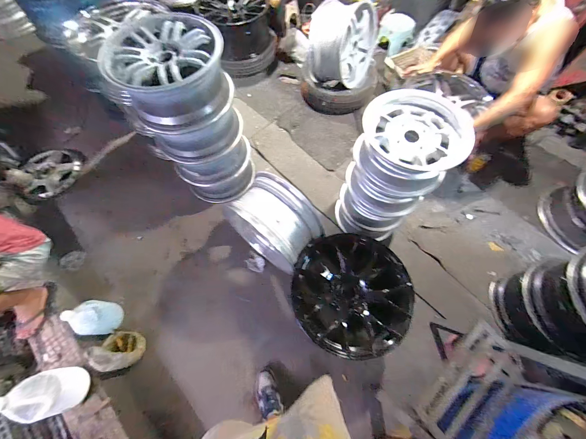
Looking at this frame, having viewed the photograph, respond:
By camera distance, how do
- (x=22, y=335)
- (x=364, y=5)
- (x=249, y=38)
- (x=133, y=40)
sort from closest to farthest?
(x=133, y=40)
(x=22, y=335)
(x=364, y=5)
(x=249, y=38)

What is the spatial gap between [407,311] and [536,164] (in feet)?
3.391

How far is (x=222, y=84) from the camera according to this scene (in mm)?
1012

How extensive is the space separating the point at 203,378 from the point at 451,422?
101.9 cm

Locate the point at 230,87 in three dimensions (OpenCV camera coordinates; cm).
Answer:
(-26.5, -55.8, 105.8)

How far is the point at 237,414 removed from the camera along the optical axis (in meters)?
1.118

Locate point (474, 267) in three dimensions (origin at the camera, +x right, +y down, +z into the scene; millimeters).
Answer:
(906, 239, 1246)

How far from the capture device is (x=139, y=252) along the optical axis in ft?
4.570

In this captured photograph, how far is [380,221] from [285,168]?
0.795 m

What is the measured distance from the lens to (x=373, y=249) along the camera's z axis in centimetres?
112.4

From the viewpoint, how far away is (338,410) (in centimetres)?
69.3

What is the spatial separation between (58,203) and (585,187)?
278.5 centimetres

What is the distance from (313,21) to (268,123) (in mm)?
638

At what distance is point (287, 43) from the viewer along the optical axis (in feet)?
6.367

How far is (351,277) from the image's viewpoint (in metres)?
1.131

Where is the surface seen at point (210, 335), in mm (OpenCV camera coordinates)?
(-424, 600, 1288)

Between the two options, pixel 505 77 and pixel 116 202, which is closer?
pixel 505 77

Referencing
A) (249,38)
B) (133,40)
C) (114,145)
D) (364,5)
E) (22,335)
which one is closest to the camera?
(133,40)

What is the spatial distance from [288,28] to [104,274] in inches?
82.08

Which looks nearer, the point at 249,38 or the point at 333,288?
the point at 333,288

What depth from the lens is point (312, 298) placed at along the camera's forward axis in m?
1.076

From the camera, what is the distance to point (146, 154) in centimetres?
146.6

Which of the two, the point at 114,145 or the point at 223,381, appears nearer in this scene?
the point at 223,381
